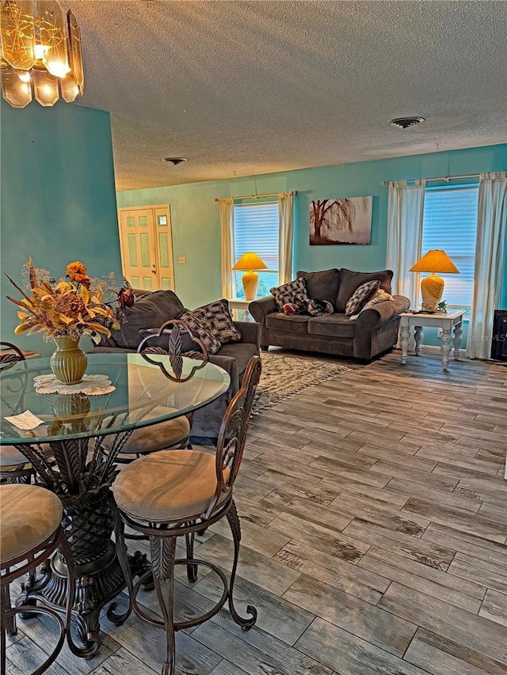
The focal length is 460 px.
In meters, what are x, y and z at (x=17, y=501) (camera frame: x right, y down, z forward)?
(-0.74, 0.52, 1.44)

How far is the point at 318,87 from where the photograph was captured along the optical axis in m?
3.06

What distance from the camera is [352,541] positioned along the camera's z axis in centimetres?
214

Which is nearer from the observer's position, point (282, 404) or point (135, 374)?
point (135, 374)

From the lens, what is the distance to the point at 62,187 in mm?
3400

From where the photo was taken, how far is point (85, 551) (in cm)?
182

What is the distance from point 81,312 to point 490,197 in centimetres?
499

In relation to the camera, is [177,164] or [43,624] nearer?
[43,624]

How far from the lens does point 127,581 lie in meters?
1.62

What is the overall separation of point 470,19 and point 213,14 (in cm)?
123

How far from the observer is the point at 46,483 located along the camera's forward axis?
5.92ft

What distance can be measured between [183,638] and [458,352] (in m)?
4.72

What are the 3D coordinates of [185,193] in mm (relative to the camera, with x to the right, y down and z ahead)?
(-1201, -2556, 8070)

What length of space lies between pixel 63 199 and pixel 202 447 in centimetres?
212

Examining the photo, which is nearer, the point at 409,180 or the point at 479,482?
the point at 479,482

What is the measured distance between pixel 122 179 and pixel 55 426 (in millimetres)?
6480

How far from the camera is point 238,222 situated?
754 centimetres

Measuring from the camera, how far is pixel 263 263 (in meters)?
6.90

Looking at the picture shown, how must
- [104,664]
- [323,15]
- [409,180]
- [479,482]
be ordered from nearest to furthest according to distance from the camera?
[104,664] → [323,15] → [479,482] → [409,180]

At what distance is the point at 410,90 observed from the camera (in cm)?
314

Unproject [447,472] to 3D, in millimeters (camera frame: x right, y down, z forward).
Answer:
(1184, 823, 2781)

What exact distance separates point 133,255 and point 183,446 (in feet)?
24.5

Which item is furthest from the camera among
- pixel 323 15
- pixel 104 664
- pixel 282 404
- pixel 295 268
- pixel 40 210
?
pixel 295 268
